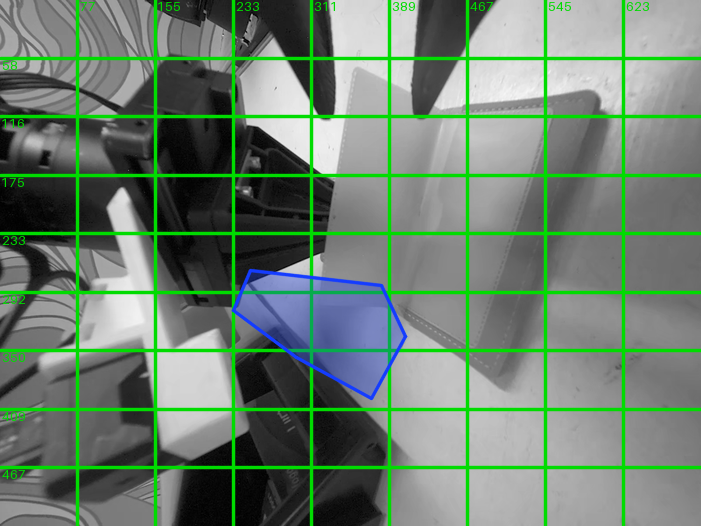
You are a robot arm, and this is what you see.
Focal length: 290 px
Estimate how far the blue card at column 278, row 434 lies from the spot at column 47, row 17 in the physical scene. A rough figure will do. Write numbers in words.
Seven hundred ninety-six millimetres

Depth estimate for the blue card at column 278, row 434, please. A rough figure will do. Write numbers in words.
One hundred seventy-eight millimetres

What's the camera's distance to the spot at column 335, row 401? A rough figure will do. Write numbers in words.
One hundred fifty-six millimetres

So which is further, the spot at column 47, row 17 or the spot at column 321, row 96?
The spot at column 47, row 17

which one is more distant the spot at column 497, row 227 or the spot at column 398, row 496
The spot at column 398, row 496

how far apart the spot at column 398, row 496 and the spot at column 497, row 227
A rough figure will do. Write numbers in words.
One hundred thirty-six millimetres

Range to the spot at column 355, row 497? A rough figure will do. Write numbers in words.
One hundred fifty millimetres

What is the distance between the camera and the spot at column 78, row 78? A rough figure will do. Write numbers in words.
Five hundred ninety-eight millimetres

